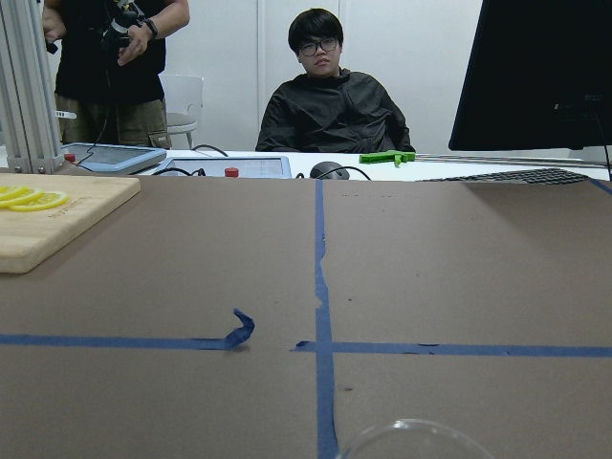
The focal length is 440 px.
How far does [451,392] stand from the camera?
243 mm

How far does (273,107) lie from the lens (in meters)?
1.669

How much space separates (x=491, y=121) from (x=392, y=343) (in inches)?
20.48

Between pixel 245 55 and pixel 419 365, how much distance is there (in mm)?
2370

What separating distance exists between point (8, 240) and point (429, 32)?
7.901ft

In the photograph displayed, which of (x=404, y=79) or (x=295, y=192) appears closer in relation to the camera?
(x=295, y=192)

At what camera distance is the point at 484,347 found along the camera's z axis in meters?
0.282

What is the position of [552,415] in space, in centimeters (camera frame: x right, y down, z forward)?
(12.7, 9.7, 22.8)

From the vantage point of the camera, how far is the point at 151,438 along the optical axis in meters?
0.209

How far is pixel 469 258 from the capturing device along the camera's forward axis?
16.01 inches

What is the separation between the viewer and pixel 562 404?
23.6cm

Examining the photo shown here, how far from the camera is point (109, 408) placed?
0.226m

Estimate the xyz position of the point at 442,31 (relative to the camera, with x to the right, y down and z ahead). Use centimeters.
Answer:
(71.5, -104.4, 234.1)

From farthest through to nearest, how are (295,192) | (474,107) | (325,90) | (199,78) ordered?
(199,78), (325,90), (474,107), (295,192)

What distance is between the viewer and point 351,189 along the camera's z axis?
0.601 meters

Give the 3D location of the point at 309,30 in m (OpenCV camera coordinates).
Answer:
(0.008, -0.722, 1.613)

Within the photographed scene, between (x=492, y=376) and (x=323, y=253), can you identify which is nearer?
(x=492, y=376)

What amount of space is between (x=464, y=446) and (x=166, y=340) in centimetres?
18.1

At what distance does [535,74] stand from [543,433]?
60.5 centimetres

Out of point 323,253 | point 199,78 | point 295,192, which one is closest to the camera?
point 323,253

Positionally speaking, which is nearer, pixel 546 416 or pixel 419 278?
pixel 546 416

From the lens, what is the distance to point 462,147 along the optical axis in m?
0.692

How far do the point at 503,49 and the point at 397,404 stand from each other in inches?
22.93
